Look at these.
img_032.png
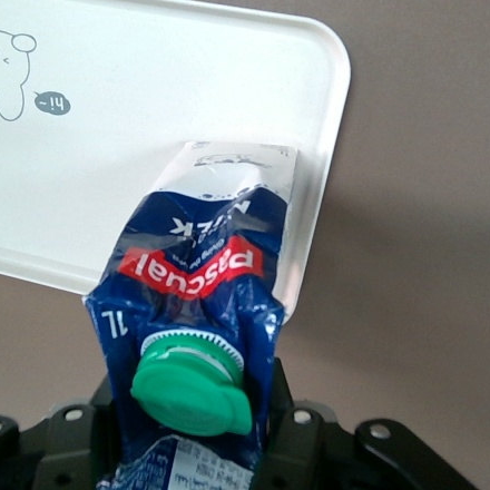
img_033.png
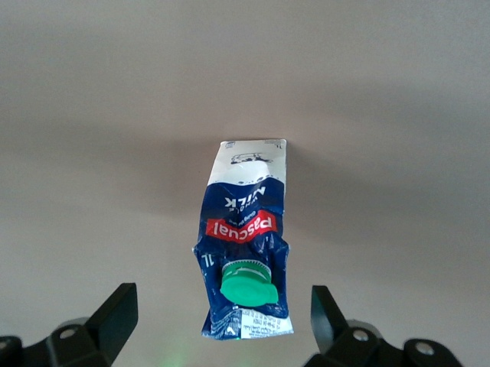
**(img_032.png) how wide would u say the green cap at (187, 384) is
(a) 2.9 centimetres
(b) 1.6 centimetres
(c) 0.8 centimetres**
a

